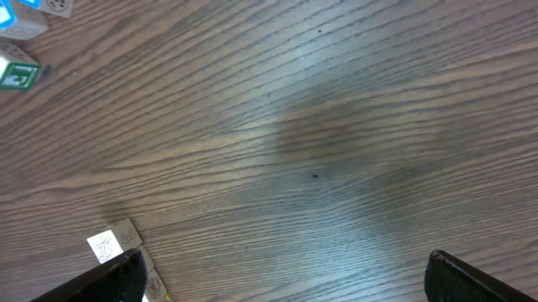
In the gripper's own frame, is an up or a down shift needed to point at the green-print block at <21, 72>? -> Up.
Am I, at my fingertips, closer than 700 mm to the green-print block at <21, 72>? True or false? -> True.
